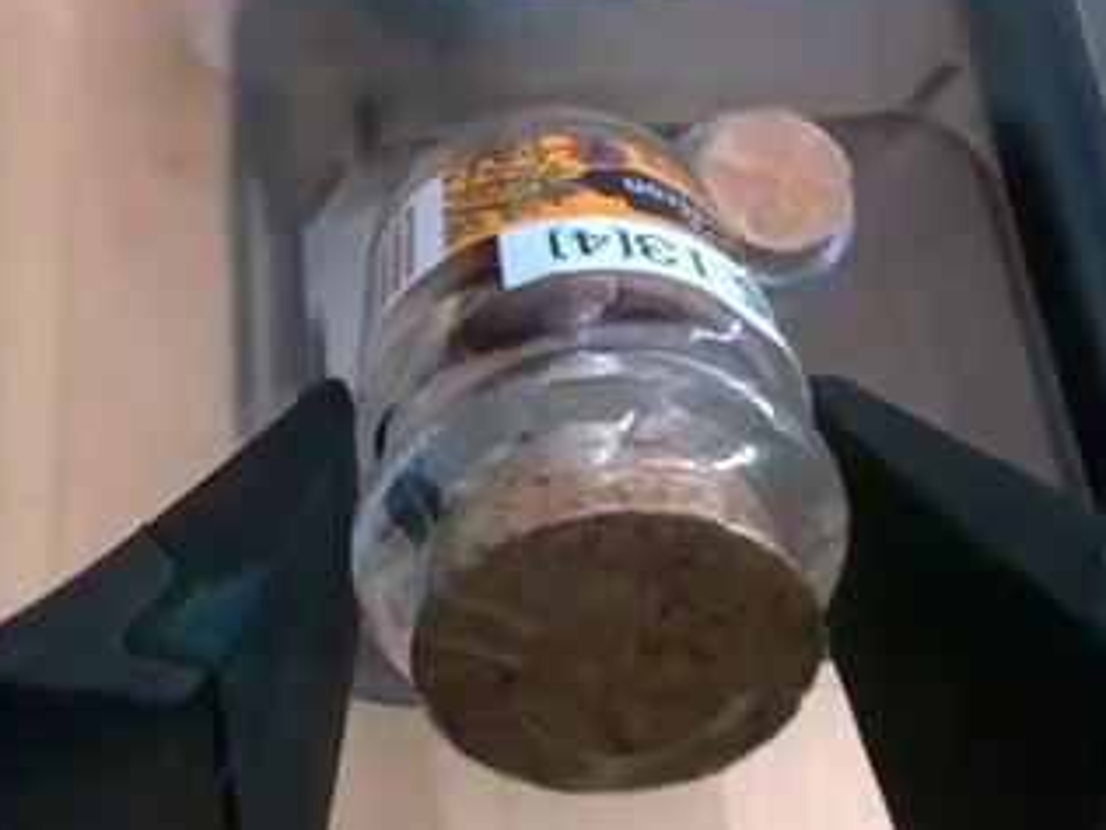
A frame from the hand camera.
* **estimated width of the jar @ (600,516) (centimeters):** 4
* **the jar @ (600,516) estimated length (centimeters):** 6
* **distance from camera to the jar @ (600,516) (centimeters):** 8
